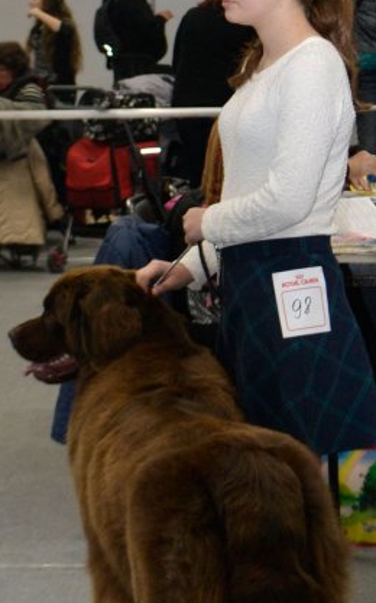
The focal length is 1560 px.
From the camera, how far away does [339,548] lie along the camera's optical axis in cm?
215

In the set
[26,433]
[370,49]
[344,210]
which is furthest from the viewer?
[370,49]

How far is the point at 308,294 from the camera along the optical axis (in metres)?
2.70

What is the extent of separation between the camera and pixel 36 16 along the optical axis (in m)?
10.1

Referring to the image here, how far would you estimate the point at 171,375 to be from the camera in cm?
246

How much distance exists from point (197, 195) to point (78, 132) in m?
5.15

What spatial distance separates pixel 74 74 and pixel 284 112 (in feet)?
26.3

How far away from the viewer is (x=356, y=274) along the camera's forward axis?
3.52 meters

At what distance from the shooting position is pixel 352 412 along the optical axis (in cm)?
280

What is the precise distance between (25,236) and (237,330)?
19.0 ft

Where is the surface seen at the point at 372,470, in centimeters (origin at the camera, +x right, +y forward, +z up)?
(45, 382, -41)

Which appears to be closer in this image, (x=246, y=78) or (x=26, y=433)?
(x=246, y=78)

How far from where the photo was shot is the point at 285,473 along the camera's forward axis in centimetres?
206

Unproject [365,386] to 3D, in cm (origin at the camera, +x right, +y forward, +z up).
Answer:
(32, 280, -15)

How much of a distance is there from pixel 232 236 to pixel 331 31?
0.42m

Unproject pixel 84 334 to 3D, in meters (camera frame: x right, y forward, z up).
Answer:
(-0.17, 2.59, -0.06)

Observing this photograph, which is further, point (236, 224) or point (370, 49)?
point (370, 49)

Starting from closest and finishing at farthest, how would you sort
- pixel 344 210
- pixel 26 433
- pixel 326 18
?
1. pixel 326 18
2. pixel 344 210
3. pixel 26 433

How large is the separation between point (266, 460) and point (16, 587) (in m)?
1.65

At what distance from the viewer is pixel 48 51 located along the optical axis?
10288 mm

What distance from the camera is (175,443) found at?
2165 millimetres

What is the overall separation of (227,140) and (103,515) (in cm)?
72
